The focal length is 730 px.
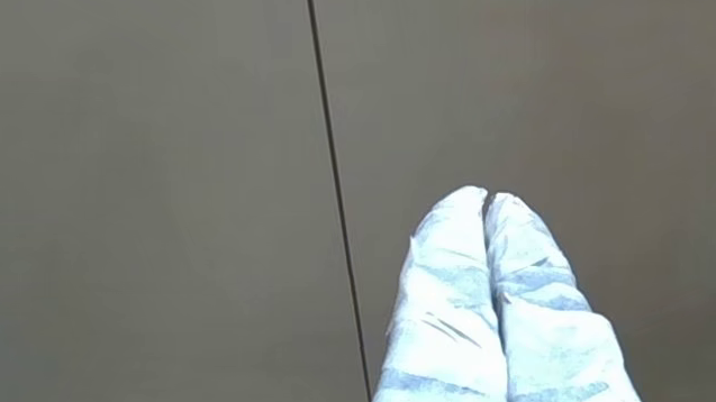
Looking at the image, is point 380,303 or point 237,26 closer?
point 237,26

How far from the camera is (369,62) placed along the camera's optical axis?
599 mm

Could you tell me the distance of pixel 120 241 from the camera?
28.37 inches

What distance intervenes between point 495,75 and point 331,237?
0.23 metres

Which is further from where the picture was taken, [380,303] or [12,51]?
[380,303]

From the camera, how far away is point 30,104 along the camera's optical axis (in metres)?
0.62

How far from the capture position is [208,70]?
604mm

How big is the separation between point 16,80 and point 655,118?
528 mm

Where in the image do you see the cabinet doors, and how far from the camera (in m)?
(148,126), 0.637 m

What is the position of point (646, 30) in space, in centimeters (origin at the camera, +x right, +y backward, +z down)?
(23.0, -57.5, -13.5)

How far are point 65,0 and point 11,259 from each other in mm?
288

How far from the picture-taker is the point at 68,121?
63.1 cm

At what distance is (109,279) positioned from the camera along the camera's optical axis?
29.58 inches

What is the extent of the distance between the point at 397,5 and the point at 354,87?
7.9 cm

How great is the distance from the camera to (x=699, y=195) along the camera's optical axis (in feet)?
2.23

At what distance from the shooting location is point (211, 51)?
0.59 meters

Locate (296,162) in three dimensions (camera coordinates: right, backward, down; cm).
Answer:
(-5.4, -66.4, -3.4)
